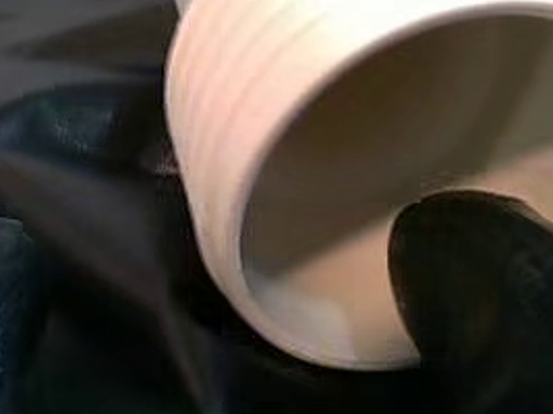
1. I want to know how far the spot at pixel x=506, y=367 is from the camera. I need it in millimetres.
80 millimetres
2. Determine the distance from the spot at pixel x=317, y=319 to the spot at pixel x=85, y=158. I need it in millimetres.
49 millimetres
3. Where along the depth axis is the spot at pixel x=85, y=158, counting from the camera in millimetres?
129 millimetres
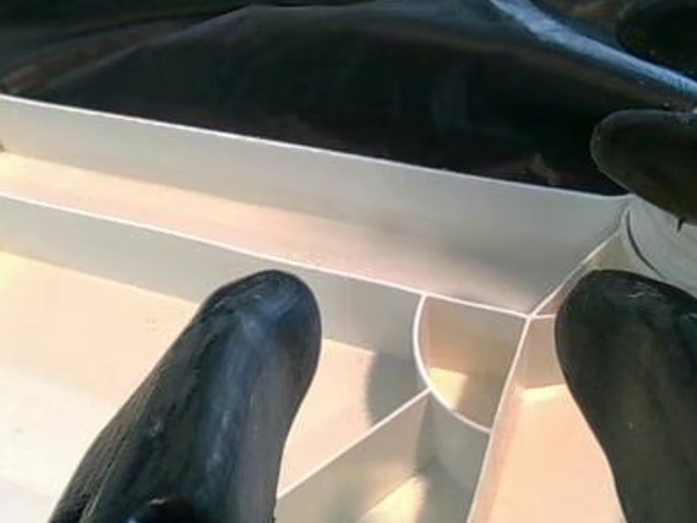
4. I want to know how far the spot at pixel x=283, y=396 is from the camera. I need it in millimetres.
88 millimetres
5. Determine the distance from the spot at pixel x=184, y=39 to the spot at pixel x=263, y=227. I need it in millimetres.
124 millimetres
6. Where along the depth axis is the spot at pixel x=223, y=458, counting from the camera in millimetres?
66 millimetres
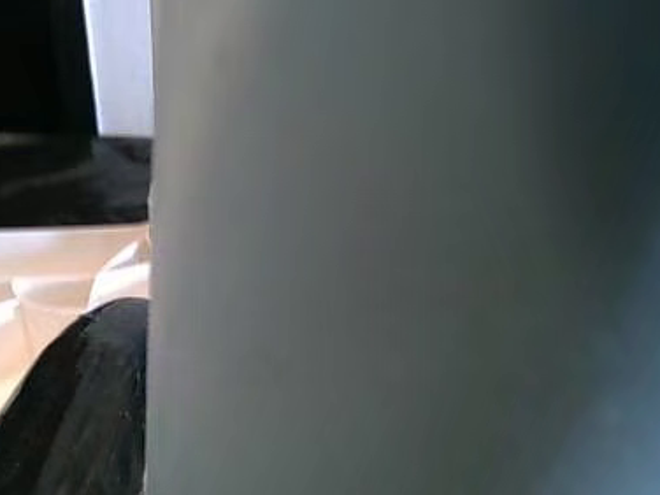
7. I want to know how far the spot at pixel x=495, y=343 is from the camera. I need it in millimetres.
64 millimetres
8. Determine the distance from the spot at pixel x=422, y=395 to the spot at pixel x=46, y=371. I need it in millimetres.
39 millimetres
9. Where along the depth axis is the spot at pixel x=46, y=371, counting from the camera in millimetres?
72 millimetres
